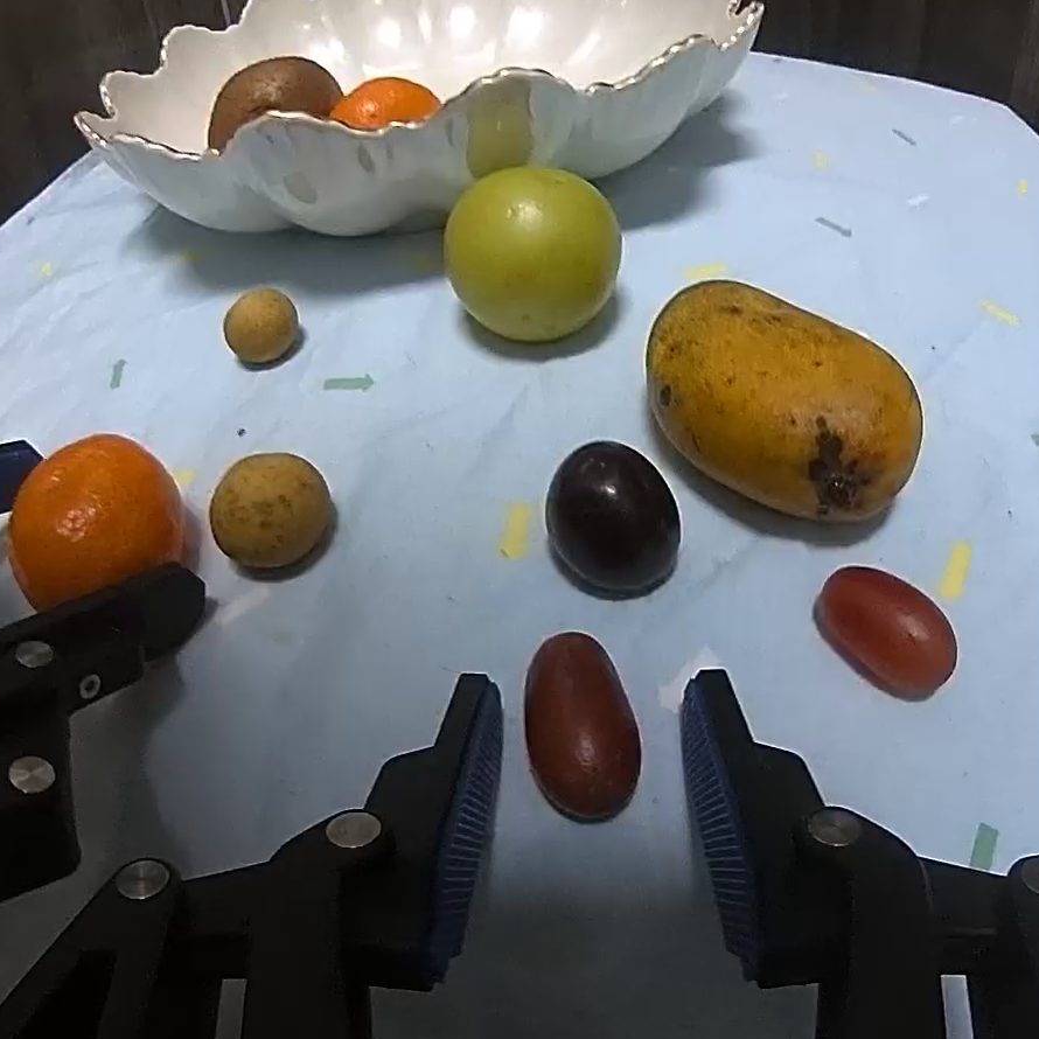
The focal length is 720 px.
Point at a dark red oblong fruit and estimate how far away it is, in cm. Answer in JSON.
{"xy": [583, 723], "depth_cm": 11.2}
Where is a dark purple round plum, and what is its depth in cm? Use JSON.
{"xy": [612, 518], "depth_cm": 13.3}
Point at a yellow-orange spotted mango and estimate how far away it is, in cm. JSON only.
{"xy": [781, 399], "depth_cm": 13.3}
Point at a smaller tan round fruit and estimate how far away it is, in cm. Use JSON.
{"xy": [262, 326], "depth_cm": 18.6}
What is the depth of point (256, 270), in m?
0.228
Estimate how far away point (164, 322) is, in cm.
21.2
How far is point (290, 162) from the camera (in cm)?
16.9
